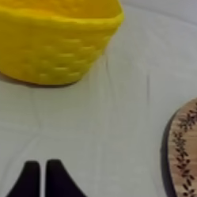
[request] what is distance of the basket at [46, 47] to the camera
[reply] About 0.36 metres
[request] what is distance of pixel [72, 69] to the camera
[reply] About 0.40 metres
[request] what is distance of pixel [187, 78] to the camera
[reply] About 0.54 metres
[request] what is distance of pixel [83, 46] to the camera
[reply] About 0.37 metres
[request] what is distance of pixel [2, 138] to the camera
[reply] About 0.34 metres
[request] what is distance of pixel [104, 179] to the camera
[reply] About 0.34 metres
